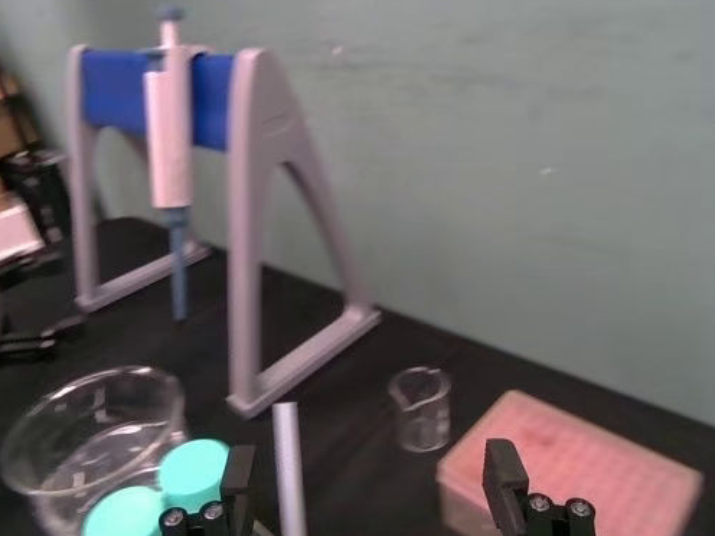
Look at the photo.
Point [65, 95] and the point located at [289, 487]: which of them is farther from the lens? point [65, 95]
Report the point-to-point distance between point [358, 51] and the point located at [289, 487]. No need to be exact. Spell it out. twenty-seven inches
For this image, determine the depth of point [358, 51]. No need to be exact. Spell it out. thirty-one inches
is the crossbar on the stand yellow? No, the crossbar is blue.
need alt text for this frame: Wrist-camera view of a lab bench with a pipette stand, glassware and a pink box.
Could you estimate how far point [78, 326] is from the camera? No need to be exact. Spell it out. seventeen inches
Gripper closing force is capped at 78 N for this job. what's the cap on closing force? 78 N
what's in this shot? A pipette hangs on a stand on a black tabletop, with clear glass containers, teal caps, a pale stick and a pinkish box in front of a grey-green wall.
